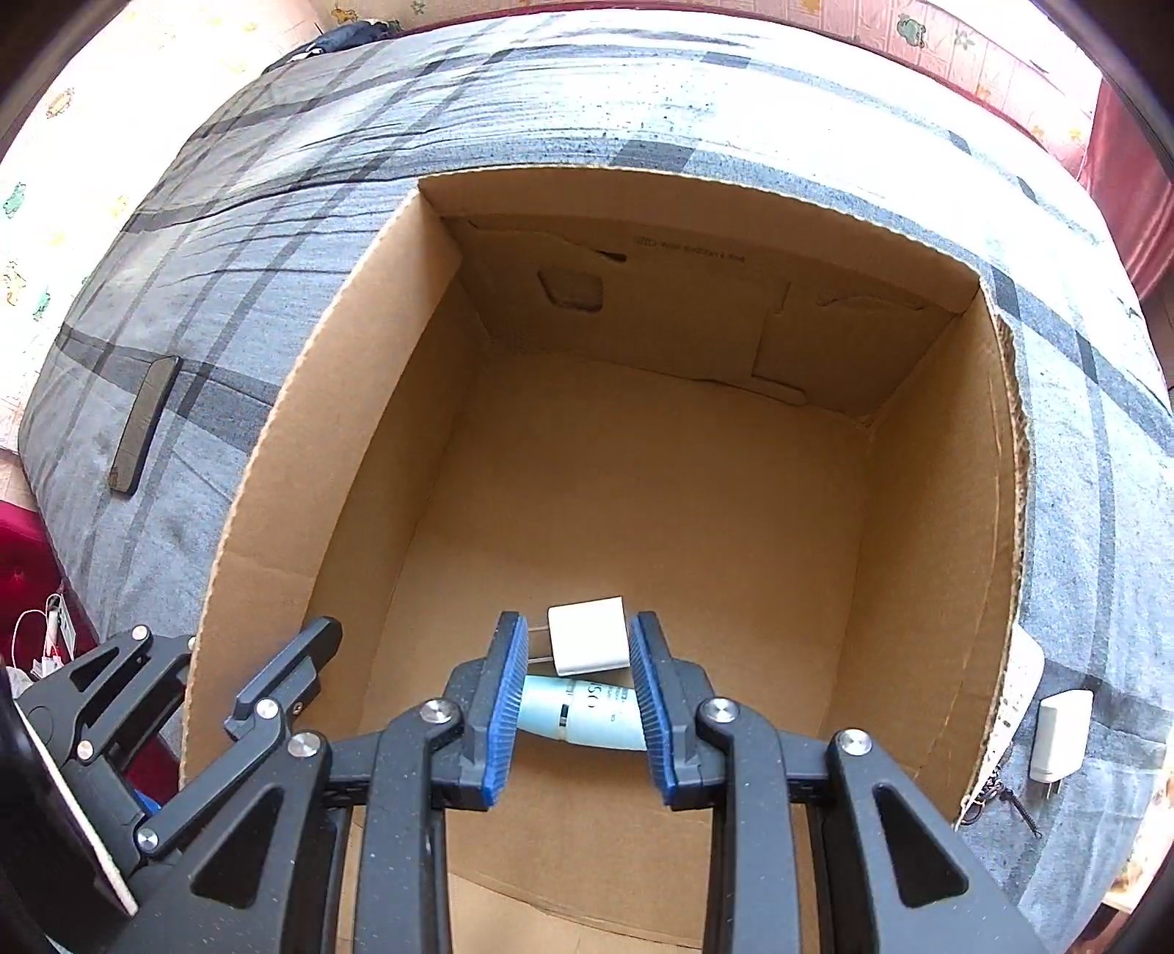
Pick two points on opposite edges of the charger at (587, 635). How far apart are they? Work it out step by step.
True size ≈ 2.8 cm
Edge pixels: (583, 601), (593, 672)
Size in the image = √((593 - 583)² + (672 - 601)²) = 72 px
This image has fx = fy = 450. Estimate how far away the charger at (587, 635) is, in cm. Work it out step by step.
Depth = focal length · true size / size in the image = 450 · 2.8 / 72 = 17.5 cm
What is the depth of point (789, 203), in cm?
10.8
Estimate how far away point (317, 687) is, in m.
0.130
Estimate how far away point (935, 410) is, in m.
0.127
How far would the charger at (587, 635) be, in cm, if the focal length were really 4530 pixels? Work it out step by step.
Depth = focal length · true size / size in the image = 4530 · 2.8 / 72 = 176.2 cm
